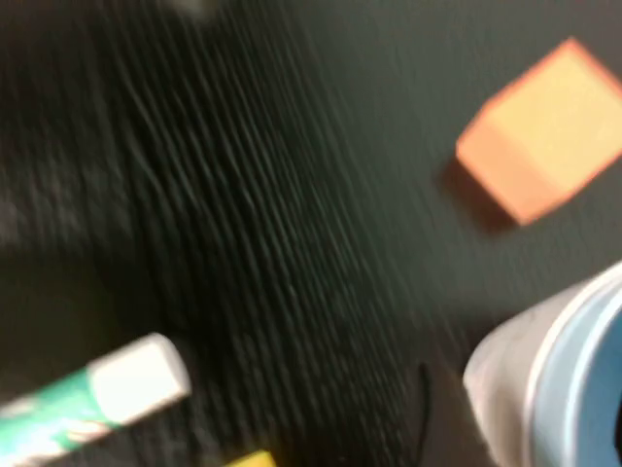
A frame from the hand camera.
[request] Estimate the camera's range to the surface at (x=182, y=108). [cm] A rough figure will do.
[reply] It's roughly 23 cm from the lens.
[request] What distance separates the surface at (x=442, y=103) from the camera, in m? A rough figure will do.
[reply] It's roughly 0.23 m from the lens.
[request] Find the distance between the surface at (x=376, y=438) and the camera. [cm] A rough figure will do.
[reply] The camera is 21 cm from the surface at (x=376, y=438).
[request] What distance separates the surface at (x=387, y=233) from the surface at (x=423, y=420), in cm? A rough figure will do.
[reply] It comes to 7 cm.
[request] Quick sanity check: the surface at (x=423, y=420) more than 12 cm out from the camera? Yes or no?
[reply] yes
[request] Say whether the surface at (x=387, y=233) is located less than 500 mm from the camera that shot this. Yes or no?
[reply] yes
